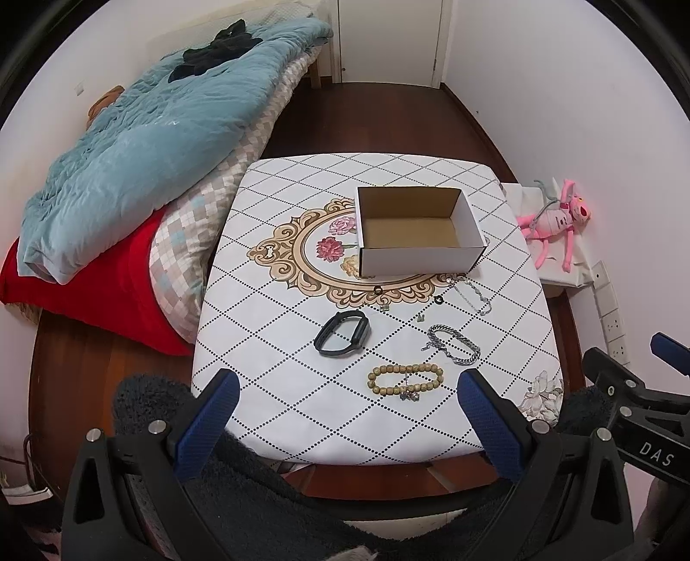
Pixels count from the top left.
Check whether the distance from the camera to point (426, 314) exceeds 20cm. Yes.
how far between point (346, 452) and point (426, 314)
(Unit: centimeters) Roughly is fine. 21cm.
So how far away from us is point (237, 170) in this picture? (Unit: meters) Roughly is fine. 0.53m.
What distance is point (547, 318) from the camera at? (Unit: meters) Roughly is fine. 0.35m.
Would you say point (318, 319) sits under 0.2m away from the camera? No.
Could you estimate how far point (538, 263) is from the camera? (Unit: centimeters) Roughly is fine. 67cm.
